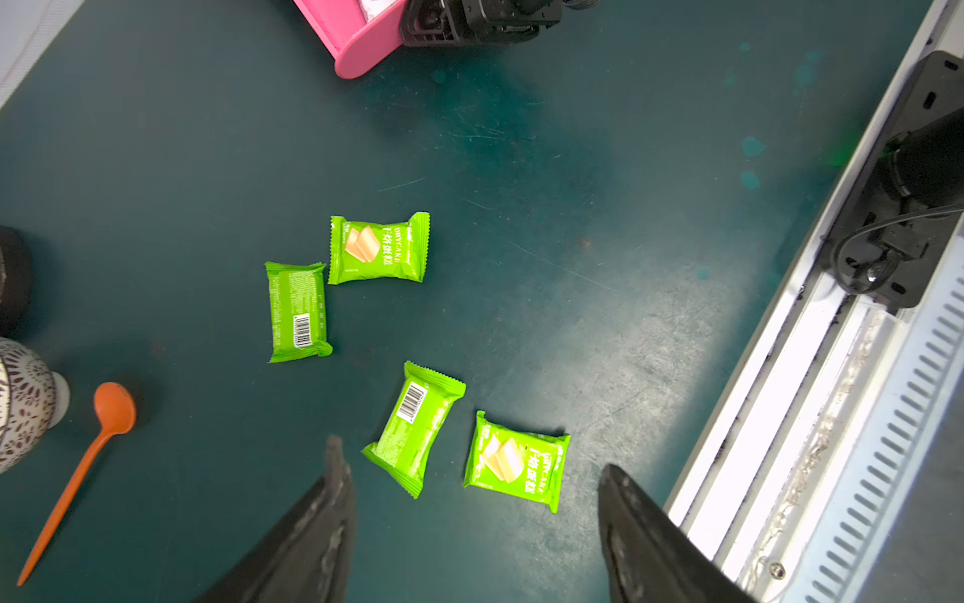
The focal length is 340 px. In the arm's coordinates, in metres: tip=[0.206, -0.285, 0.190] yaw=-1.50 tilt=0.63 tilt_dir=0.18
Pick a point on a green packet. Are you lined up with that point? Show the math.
Green packet: pixel (430, 392)
Spot straight below the gripper: (494, 395)
Gap right in the image ≈ -0.050 m
Gap up in the image ≈ 0.004 m
Image right, in the arm's axes = (cos(yaw), sin(yaw)) = (cos(-1.50), sin(-1.50)) = (0.071, -0.997)
Image up, in the arm's axes = (-sin(yaw), cos(yaw)) = (0.997, 0.071)
Move = gap right * image right + gap up * image up = -0.050 * (0.071, -0.997) + 0.004 * (0.997, 0.071) = (0.000, 0.050) m
Target = tip + move = (0.206, -0.285) + (0.000, 0.050) = (0.206, -0.235) m
Length of the move = sqrt(0.000^2 + 0.050^2) = 0.050 m
Lined up (within 0.02 m)? 0.050 >= 0.02, so no
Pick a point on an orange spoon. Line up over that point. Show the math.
Orange spoon: pixel (112, 398)
Spot straight below the gripper: (494, 395)
Gap right in the image ≈ -0.314 m
Gap up in the image ≈ -0.004 m
Image right, in the arm's axes = (cos(yaw), sin(yaw)) = (cos(-1.50), sin(-1.50)) = (0.071, -0.997)
Image up, in the arm's axes = (-sin(yaw), cos(yaw)) = (0.997, 0.071)
Move = gap right * image right + gap up * image up = -0.314 * (0.071, -0.997) + (-0.004) * (0.997, 0.071) = (-0.026, 0.313) m
Target = tip + move = (0.206, -0.285) + (-0.026, 0.313) = (0.180, 0.028) m
Length of the move = sqrt((-0.026)^2 + 0.313^2) = 0.314 m
Lined up to begin with (within 0.02 m)? 0.314 >= 0.02, so no
